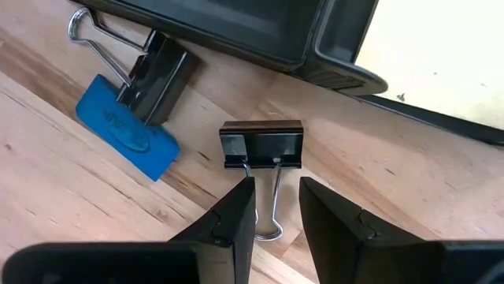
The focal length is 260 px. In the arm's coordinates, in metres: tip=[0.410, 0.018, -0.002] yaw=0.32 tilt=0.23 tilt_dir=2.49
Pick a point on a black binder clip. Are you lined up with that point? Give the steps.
Black binder clip: at (261, 146)
Where the gripper would land: (281, 182)
Error right in the picture ≈ -0.008 m
Error up in the picture ≈ 0.017 m
Picture right, in the arm's axes = (cos(yaw), sin(yaw)) = (cos(0.32), sin(0.32)) = (0.949, 0.315)
Picture up, in the arm's axes = (-sin(yaw), cos(yaw)) = (-0.315, 0.949)
Move = error right · picture right + error up · picture up = -0.008 · (0.949, 0.315) + 0.017 · (-0.315, 0.949) = (-0.013, 0.014) m
Target = tip + move = (0.410, 0.018) + (-0.013, 0.014) = (0.397, 0.032) m
Length of the move = √((-0.013)² + 0.014²) = 0.019 m
Lined up (within 0.02 m)? 0.019 < 0.02, so yes
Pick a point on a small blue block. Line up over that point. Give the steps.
Small blue block: at (126, 135)
Where the gripper would land: (281, 182)
Error right in the picture ≈ -0.066 m
Error up in the picture ≈ 0.021 m
Picture right, in the arm's axes = (cos(yaw), sin(yaw)) = (cos(0.32), sin(0.32)) = (0.949, 0.315)
Picture up, in the arm's axes = (-sin(yaw), cos(yaw)) = (-0.315, 0.949)
Move = error right · picture right + error up · picture up = -0.066 · (0.949, 0.315) + 0.021 · (-0.315, 0.949) = (-0.069, -0.001) m
Target = tip + move = (0.410, 0.018) + (-0.069, -0.001) = (0.341, 0.017) m
Length of the move = √((-0.069)² + (-0.001)²) = 0.069 m
Already lined up (within 0.02 m)? 0.069 ≥ 0.02, so no
